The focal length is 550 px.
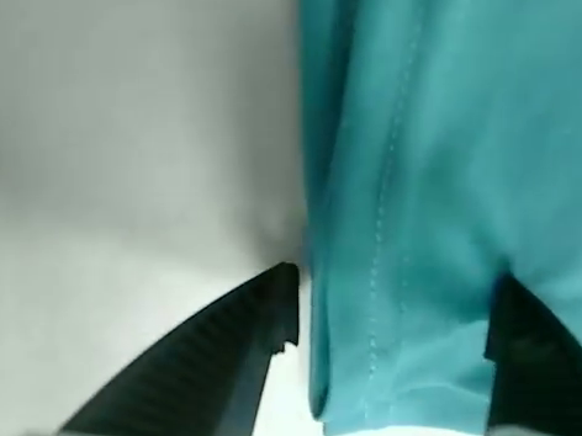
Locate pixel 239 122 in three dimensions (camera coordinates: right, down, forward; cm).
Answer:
(-0.9, -1.7, 9.9)

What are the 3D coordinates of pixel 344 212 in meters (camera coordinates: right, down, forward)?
(0.010, -0.001, 0.103)

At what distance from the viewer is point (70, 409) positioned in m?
0.140

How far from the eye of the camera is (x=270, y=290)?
11.0 centimetres

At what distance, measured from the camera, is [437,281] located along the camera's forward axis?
4.31 inches

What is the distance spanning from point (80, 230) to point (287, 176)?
0.144 feet

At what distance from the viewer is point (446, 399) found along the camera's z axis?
125 millimetres

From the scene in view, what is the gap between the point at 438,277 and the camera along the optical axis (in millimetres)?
109

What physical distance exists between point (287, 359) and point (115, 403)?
45mm

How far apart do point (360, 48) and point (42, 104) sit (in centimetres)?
5.7

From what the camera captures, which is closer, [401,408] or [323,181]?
[323,181]

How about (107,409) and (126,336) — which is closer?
(107,409)

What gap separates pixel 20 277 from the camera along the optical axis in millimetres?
122

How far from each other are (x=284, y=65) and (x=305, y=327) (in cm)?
5.7

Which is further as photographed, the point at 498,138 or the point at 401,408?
the point at 401,408

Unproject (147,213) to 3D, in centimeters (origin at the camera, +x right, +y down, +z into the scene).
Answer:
(-2.8, -0.1, 11.1)

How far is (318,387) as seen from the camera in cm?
12.5

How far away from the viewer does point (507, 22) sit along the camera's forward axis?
0.086 metres

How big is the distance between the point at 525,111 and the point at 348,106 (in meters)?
0.031

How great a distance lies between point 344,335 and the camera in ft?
0.379
